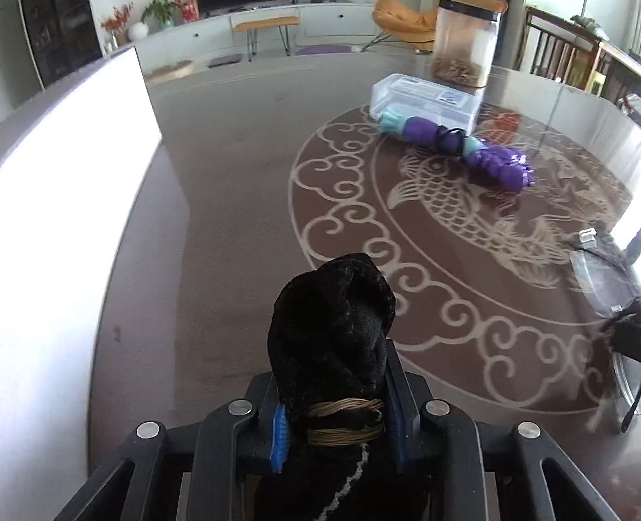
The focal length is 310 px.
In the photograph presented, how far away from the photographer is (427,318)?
139 mm

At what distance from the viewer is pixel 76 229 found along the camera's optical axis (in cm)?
12.9

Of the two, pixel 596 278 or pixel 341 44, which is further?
pixel 341 44

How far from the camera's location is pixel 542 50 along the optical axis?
1.410 m

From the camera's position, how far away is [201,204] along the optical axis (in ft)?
0.636

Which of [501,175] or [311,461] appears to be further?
[501,175]

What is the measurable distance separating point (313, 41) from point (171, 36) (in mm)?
1215

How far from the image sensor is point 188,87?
0.349m

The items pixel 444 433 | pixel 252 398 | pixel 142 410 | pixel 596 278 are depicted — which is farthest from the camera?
pixel 596 278

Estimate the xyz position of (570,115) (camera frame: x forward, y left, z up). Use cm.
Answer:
(32.0, -37.8, 23.0)

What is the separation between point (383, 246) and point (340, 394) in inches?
3.86

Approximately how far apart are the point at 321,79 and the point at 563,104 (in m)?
0.405

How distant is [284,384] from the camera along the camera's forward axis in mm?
88

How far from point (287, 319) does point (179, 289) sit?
88mm

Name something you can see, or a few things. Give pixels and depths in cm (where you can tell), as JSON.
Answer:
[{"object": "white panel", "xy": [42, 224]}, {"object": "dark table", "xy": [222, 224], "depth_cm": 18.1}, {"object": "tall jar", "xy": [466, 44], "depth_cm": 29.9}, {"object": "clear plastic box", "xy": [423, 99]}]

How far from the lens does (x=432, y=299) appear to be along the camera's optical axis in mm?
146

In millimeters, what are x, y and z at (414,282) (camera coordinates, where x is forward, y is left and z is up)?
(152, -48, -11)

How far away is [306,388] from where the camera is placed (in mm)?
87
